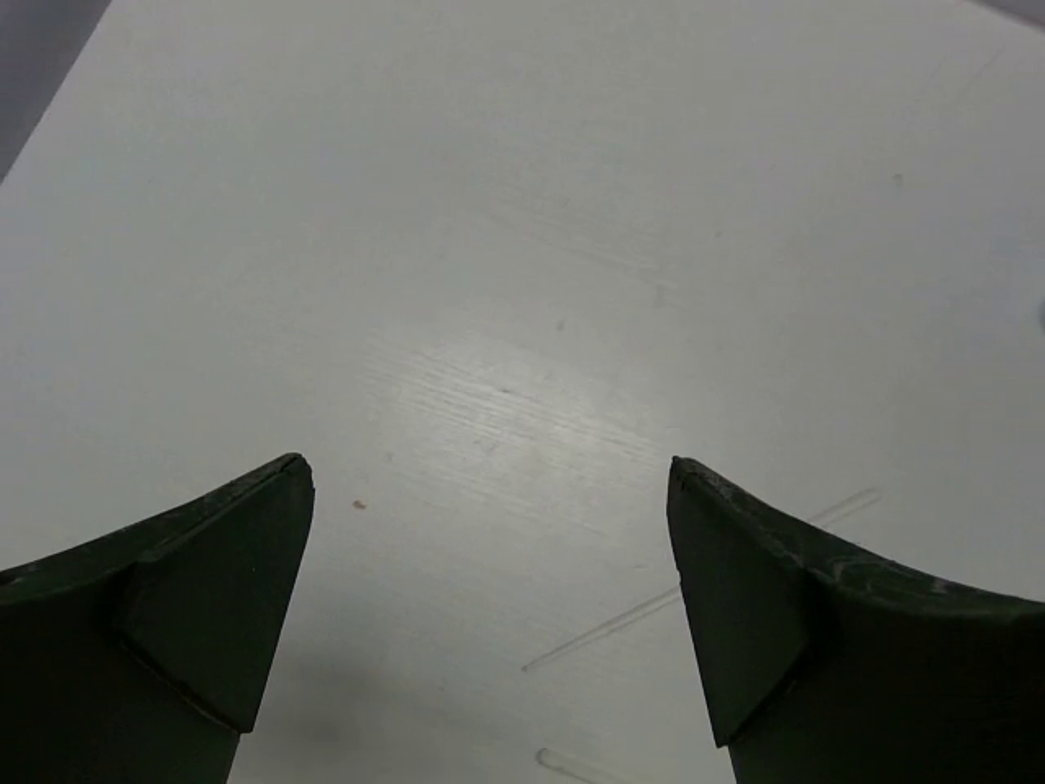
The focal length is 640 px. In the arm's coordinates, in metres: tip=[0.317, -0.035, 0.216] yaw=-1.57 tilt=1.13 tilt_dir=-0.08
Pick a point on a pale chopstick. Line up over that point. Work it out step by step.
Pale chopstick: at (640, 611)
Spot straight below the gripper: (440, 519)
Offset right in the picture ≈ 0.111 m
Offset up in the picture ≈ -0.049 m
Picture right, in the arm's axes = (cos(yaw), sin(yaw)) = (cos(-1.57), sin(-1.57)) = (0.001, -1.000)
Picture up, in the arm's axes = (-sin(yaw), cos(yaw)) = (1.000, 0.001)
Move = offset right × picture right + offset up × picture up = 0.111 × (0.001, -1.000) + (-0.049) × (1.000, 0.001) = (-0.049, -0.111) m
Goal = tip + move = (0.317, -0.035) + (-0.049, -0.111) = (0.268, -0.146) m
Length of the move = √((-0.049)² + (-0.111)²) = 0.121 m
Lined up before the move (within 0.02 m)? 0.121 ≥ 0.02, so no
